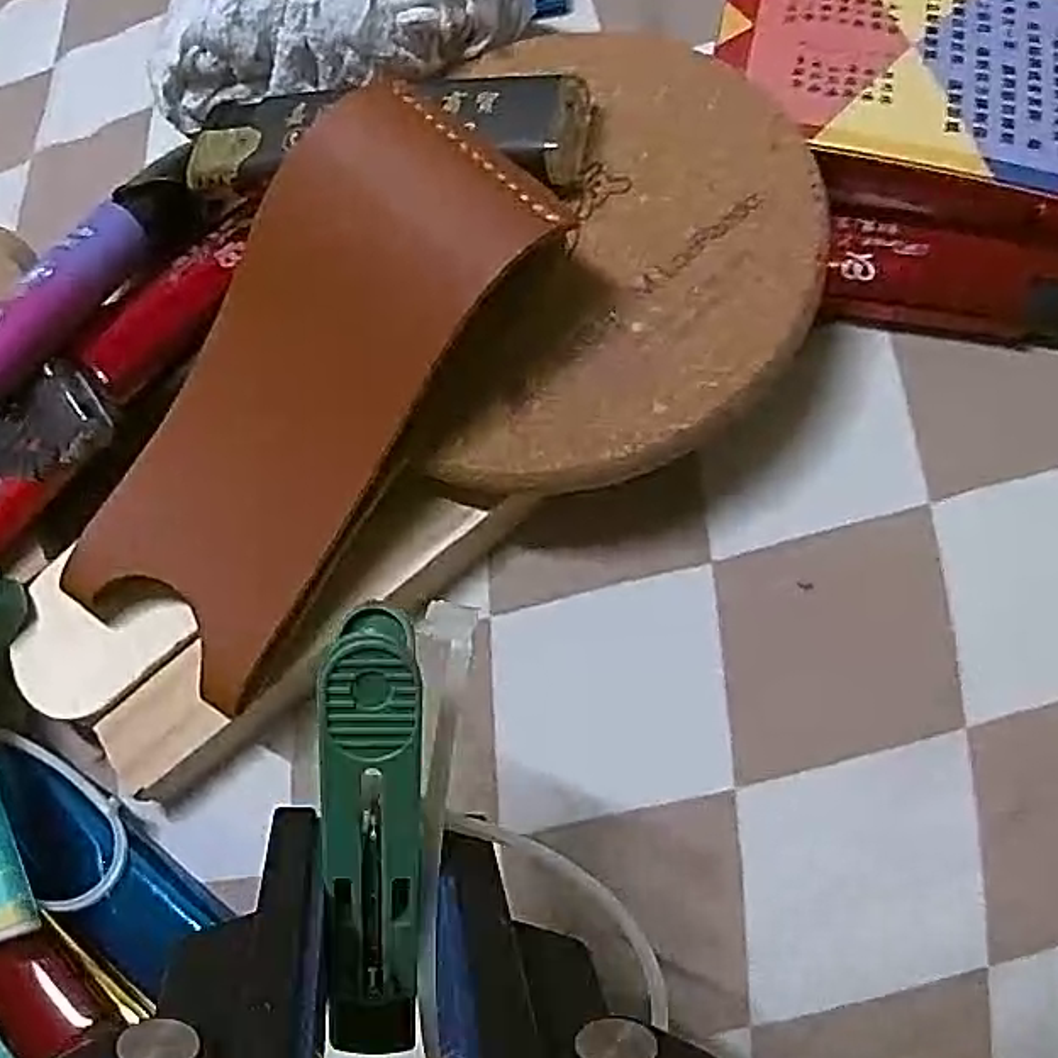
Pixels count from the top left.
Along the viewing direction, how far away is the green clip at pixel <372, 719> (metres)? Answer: 0.115 metres
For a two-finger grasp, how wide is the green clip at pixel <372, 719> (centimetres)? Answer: 1.2 centimetres
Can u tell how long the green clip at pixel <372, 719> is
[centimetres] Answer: 5.1 centimetres
